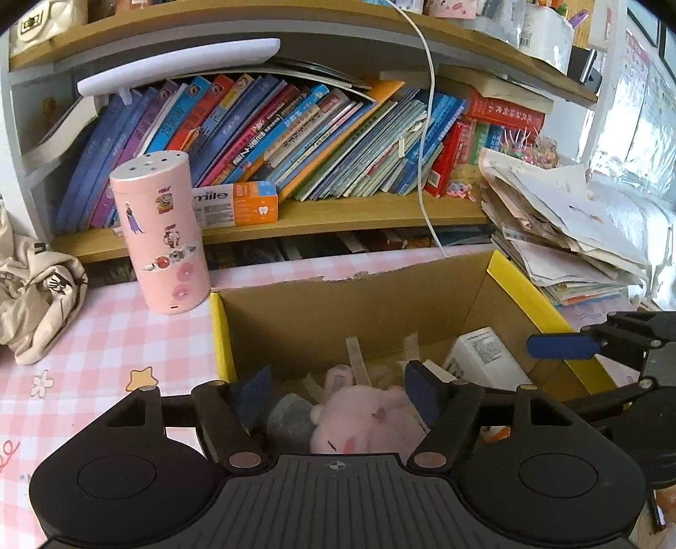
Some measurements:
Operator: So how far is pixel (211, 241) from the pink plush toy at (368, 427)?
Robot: Roughly 12.8 inches.
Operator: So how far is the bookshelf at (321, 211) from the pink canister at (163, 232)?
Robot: Roughly 9.3 inches.
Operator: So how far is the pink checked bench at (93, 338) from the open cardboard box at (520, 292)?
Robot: Roughly 17.4 inches.
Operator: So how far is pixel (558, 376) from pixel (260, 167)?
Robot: Roughly 16.9 inches.
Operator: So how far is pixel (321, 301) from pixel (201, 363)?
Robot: Roughly 5.9 inches.
